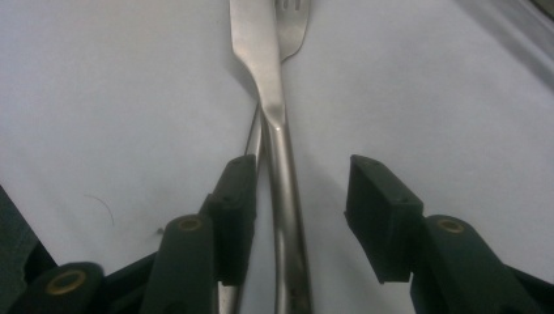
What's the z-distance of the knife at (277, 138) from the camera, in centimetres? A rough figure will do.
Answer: about 12 centimetres
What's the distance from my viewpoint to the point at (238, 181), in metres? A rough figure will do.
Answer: about 0.08 metres
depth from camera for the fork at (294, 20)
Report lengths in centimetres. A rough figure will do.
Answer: about 14 centimetres
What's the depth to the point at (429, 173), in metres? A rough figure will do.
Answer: about 0.13 metres
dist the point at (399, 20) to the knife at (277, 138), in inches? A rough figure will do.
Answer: about 3 inches
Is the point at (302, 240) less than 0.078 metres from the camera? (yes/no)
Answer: no
